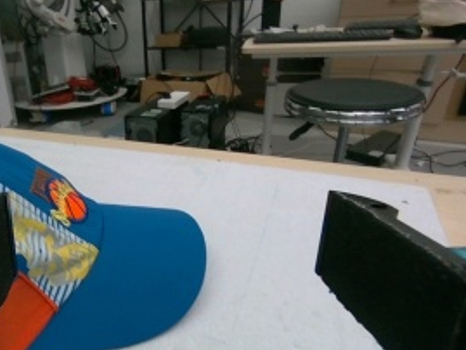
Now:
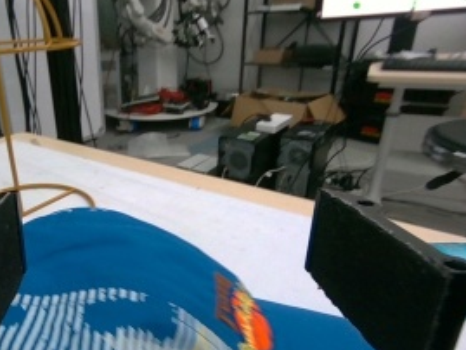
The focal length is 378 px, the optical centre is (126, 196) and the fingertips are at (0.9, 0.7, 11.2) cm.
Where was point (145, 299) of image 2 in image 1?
out of view
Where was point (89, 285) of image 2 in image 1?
out of view
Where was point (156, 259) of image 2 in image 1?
out of view
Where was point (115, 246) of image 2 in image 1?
out of view
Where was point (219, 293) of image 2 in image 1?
[36, 179]
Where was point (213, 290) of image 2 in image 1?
[32, 176]
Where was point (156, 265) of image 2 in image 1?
out of view
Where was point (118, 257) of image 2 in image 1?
out of view
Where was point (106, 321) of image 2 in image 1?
out of view
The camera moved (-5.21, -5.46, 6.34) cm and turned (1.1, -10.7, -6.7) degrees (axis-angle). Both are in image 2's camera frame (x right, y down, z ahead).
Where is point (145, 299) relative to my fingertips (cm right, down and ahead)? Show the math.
Same point in image 1: out of view, so can't triangulate
Depth by eye ≈ 14.2 cm
Right of the camera = (x - centre x) · depth / focal length = (145 - 126) · 14.2 / 378 = 0.7 cm
Down from the camera = (y - centre y) · depth / focal length = (299 - 196) · 14.2 / 378 = 3.9 cm
From the fingertips = (right, down, depth) - fingertips = (0.7, 3.9, 14.2) - (0.9, 0.7, 11.2) = (-0.2, 3.2, 3.0) cm
Is that point where the fingertips would close? no
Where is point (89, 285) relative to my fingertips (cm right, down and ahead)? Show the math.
Same point in image 1: out of view, so can't triangulate
Depth by eye ≈ 14.9 cm
Right of the camera = (x - centre x) · depth / focal length = (89 - 126) · 14.9 / 378 = -1.5 cm
Down from the camera = (y - centre y) · depth / focal length = (285 - 196) · 14.9 / 378 = 3.5 cm
From the fingertips = (right, down, depth) - fingertips = (-1.5, 3.5, 14.9) - (0.9, 0.7, 11.2) = (-2.4, 2.8, 3.7) cm
Is that point where the fingertips would close? no
